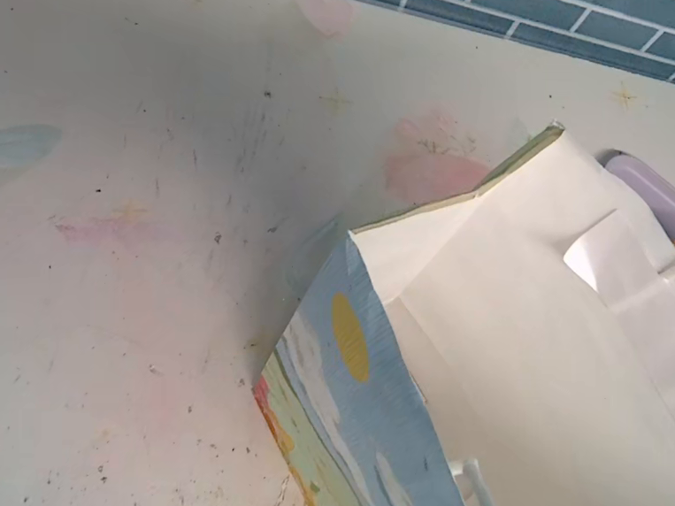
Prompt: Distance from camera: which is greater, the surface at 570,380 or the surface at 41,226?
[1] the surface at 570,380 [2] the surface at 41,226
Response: 2

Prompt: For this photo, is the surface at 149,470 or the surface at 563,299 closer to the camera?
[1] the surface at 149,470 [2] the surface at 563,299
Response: 2

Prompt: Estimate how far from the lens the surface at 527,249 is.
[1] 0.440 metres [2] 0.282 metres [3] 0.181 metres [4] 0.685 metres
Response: 2

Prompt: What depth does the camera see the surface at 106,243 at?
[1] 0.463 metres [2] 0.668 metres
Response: 1

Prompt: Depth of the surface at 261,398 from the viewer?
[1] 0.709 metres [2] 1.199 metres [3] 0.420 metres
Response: 3

